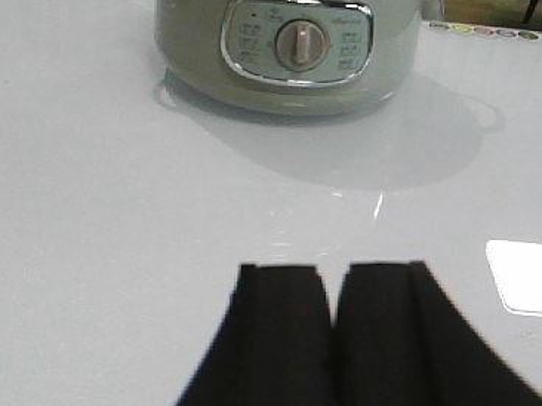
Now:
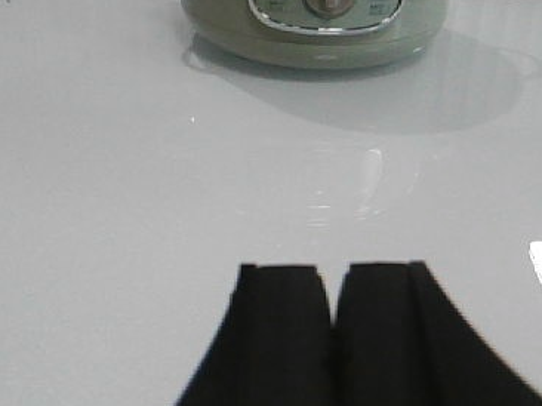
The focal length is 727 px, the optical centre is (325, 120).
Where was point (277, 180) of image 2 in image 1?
[240, 238]
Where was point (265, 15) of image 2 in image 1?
[237, 64]
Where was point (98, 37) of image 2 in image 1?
[70, 66]
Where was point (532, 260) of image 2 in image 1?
hidden
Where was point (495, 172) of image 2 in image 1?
[448, 236]
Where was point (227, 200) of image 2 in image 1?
[190, 260]
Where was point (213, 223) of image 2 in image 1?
[176, 285]
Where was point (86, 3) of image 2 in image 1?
[60, 25]
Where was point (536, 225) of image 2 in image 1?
[483, 297]
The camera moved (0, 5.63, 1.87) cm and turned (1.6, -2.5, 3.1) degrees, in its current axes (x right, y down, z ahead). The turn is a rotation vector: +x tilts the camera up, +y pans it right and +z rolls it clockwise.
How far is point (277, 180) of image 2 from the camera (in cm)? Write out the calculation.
Match in image 1: (240, 238)
Lens distortion: small
Without the rotation = (240, 238) rotated by (-1.6, 2.5, -3.1) degrees = (279, 262)
Disparity in y = 262 - 180 = 82 px
Pixels from centre = 262 - 120 = 142 px
Depth = (focal length × move down - pixels from centre × move ahead) / disparity = (727 × 5.63 - 142 × 1.87) / 82 = (4093.01 - 265.54) / 82 = 3827.47 / 82 = 46.7 cm
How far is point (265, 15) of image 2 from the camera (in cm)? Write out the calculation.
Match in image 1: (237, 64)
Lens distortion: small
Without the rotation = (237, 64) rotated by (-1.6, 2.5, -3.1) degrees = (267, 89)
Disparity in y = 89 - 15 = 74 px
Pixels from centre = 89 - 120 = -31 px
Depth = (focal length × move down - pixels from centre × move ahead) / disparity = (727 × 5.63 - (-31) × 1.87) / 74 = (4093.01 - (-57.97)) / 74 = 4150.98 / 74 = 56.1 cm
